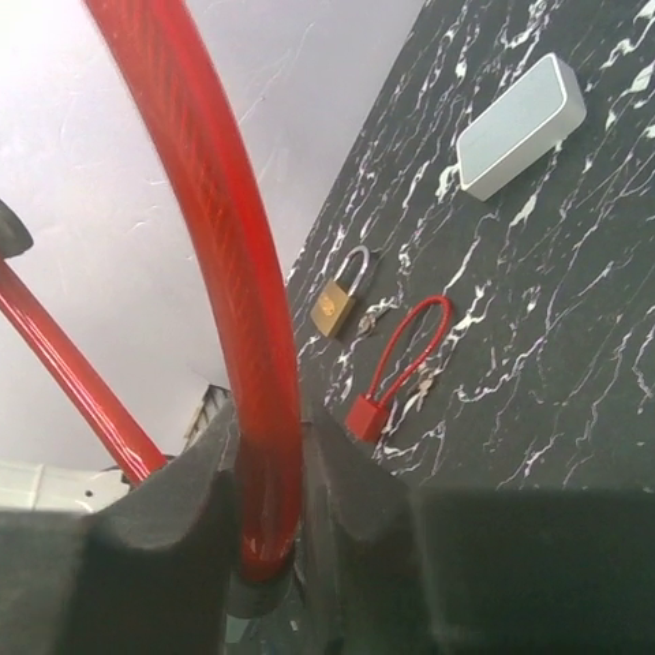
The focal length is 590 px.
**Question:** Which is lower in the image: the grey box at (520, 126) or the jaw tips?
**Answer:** the jaw tips

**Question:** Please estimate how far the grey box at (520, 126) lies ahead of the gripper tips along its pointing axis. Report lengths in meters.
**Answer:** 0.327

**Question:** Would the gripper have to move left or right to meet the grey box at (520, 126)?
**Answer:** right

